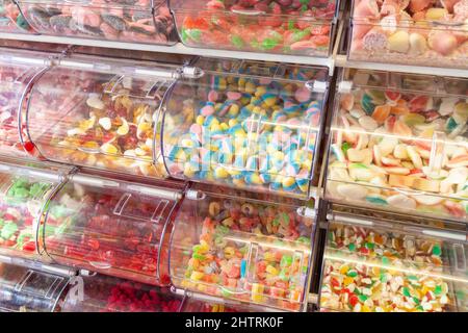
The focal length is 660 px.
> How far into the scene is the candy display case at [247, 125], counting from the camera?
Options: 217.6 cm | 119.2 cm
119.2 cm
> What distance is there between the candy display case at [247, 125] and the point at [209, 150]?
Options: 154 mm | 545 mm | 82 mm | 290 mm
82 mm
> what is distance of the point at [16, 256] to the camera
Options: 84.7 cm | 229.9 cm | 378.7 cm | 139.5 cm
139.5 cm
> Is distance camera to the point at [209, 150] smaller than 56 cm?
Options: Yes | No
No
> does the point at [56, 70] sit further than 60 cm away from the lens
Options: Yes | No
Yes
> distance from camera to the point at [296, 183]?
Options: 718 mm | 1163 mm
1163 mm
